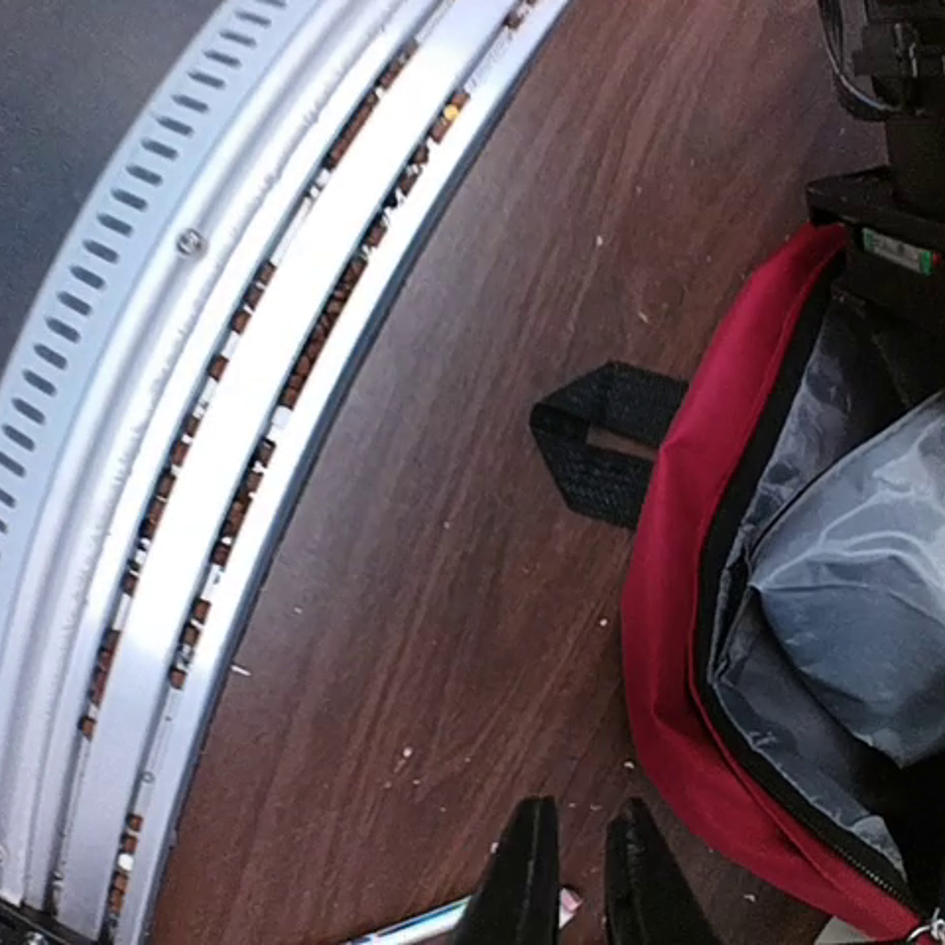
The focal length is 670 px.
From the camera's view, which side of the grey soft pouch at pixel <918, 611> should you push, right or left, to slide it away from the metal rail at pixel <229, 355>?

left

I want a half-size crop that includes the grey soft pouch at pixel <918, 611>. Which half do I discard, right or left?

left

Cutting away the image from the top down, is the grey soft pouch at pixel <918, 611> gone before the metal rail at pixel <229, 355>?

no

